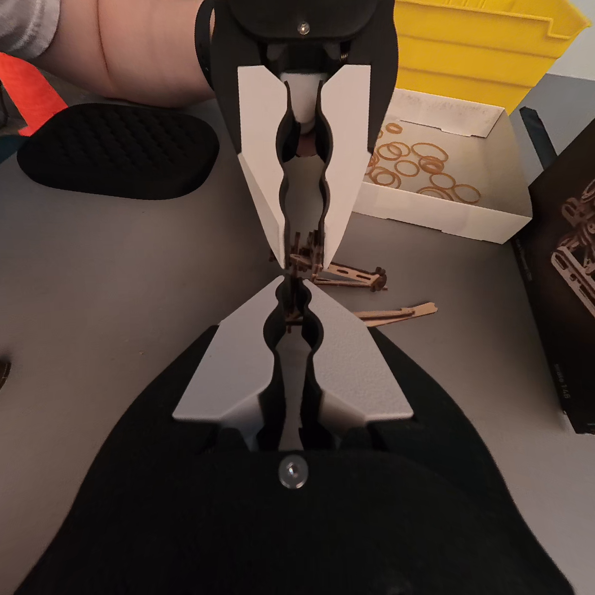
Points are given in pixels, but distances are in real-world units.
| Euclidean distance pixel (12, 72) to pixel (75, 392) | 182.6 centimeters. |
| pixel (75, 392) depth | 16.0 centimeters. |
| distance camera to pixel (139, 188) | 23.5 centimeters. |
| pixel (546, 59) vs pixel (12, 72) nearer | Pixel (546, 59). |
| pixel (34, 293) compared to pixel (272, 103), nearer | Pixel (272, 103). |
